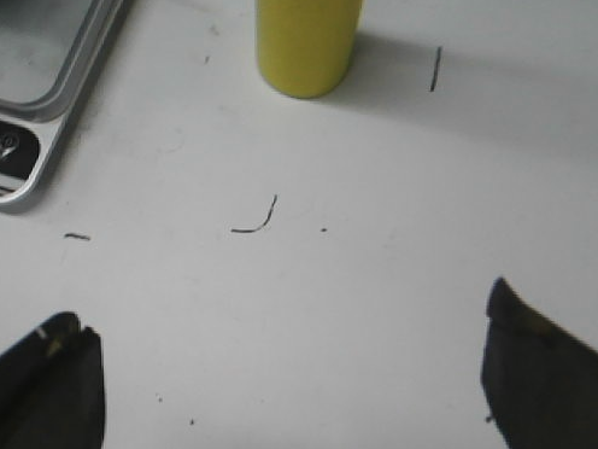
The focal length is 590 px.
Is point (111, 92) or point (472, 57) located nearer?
point (111, 92)

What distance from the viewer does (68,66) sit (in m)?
0.35

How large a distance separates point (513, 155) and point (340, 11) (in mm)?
158

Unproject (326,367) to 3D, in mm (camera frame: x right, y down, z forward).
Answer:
(15, 79, 338)

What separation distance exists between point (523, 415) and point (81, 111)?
345 mm

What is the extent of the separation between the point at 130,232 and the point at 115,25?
0.15m

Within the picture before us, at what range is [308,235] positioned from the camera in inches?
14.32

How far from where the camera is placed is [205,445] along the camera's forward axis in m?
0.32

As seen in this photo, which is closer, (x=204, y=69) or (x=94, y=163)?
(x=94, y=163)

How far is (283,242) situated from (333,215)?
3.5cm

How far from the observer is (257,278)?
1.158 feet

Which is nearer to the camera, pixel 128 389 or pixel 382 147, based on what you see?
pixel 128 389

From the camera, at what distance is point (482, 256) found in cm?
36.7

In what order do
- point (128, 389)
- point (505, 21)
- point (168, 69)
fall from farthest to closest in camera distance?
point (505, 21)
point (168, 69)
point (128, 389)

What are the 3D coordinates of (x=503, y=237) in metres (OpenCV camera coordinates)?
(0.125, 0.007, 0.373)

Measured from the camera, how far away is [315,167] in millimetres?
379

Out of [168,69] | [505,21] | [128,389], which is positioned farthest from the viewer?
[505,21]

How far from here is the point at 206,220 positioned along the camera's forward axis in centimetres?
36.2

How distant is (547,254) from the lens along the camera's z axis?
0.37 m

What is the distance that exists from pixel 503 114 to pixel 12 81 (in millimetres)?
312

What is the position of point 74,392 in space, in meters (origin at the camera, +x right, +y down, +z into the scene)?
(-0.039, 0.029, 0.104)

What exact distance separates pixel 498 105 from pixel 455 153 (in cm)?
5.0

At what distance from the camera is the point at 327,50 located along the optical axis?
34.4 cm
